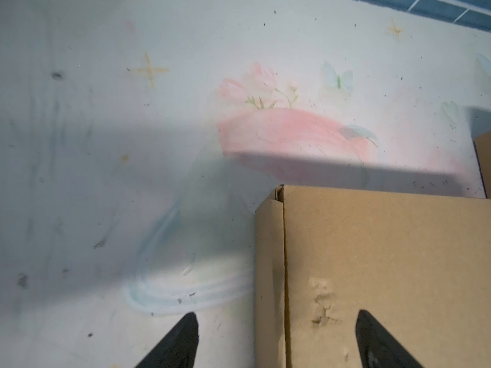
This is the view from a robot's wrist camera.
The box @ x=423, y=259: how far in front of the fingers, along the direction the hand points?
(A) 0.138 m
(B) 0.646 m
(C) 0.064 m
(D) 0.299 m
C

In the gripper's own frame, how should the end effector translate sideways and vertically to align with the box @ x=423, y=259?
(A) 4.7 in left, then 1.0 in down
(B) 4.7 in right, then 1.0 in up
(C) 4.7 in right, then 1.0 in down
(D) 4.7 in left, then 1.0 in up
C

